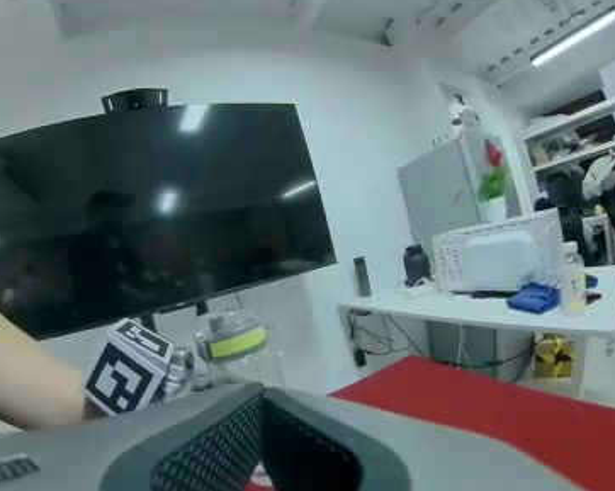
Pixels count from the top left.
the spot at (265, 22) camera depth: 158 cm
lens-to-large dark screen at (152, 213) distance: 72 cm
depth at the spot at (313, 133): 160 cm
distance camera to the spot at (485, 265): 84 cm
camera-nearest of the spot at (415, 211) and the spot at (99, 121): the spot at (99, 121)
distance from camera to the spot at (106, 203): 64 cm
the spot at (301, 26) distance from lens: 174 cm
